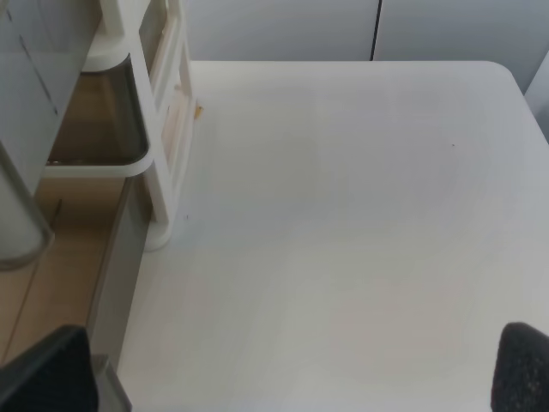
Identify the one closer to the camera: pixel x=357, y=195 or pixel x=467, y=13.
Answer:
Going with pixel x=357, y=195.
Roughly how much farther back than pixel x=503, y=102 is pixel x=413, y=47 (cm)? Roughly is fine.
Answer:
Close to 10 centimetres.
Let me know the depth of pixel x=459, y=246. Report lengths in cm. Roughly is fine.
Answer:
41 centimetres.
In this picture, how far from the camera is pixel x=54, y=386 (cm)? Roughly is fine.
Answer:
9 centimetres or so.
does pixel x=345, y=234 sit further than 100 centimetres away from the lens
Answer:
no
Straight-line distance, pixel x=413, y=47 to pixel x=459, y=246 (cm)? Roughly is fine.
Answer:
It comes to 31 centimetres.
